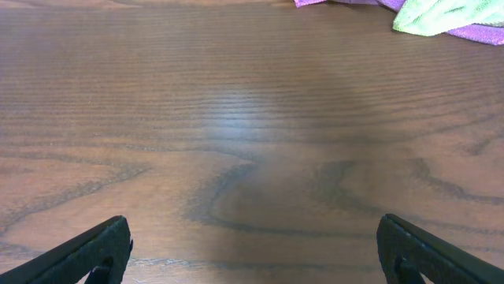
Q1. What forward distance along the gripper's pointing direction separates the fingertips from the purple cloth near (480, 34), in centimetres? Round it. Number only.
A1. 20

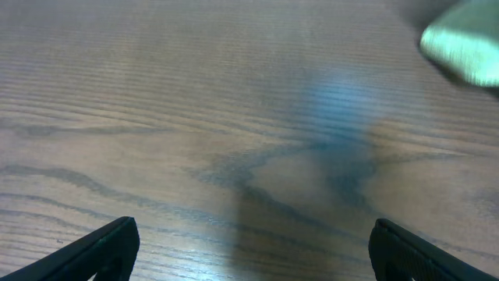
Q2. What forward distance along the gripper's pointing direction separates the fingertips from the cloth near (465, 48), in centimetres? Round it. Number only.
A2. 16

